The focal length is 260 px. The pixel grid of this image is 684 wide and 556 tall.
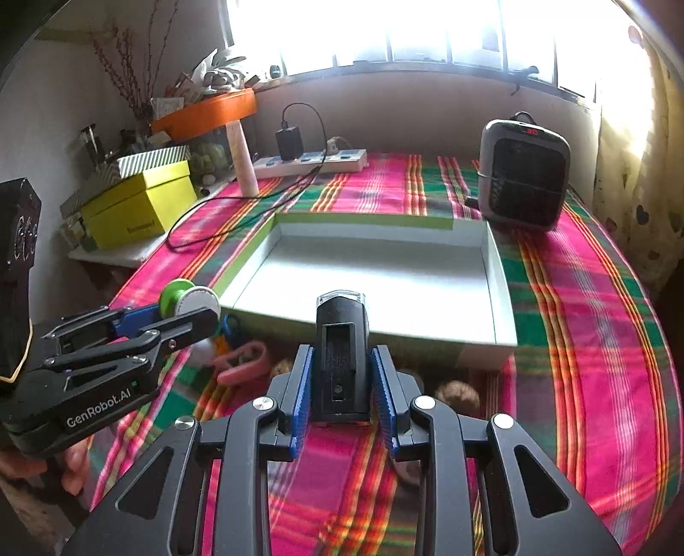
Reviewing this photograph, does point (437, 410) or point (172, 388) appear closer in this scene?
point (437, 410)

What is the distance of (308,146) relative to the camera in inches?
24.61

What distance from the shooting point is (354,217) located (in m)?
0.275

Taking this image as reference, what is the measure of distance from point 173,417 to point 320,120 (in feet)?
2.196

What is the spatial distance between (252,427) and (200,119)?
638 mm

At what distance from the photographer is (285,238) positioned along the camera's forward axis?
31.4cm

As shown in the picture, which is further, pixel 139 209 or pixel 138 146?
pixel 138 146

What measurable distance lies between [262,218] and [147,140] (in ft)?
1.741

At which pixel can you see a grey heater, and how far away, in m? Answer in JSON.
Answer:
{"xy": [524, 171], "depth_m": 0.222}

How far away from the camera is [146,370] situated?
8.0cm

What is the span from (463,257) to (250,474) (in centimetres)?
25.9

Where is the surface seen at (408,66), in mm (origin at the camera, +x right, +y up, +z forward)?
(156, 502, 427)

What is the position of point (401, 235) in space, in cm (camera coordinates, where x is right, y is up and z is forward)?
(6.6, 5.4, 27.2)

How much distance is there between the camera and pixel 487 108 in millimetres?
428

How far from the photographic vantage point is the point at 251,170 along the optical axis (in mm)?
412

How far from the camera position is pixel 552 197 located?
0.720ft

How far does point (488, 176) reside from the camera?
253 millimetres

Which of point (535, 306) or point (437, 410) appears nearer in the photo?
point (437, 410)
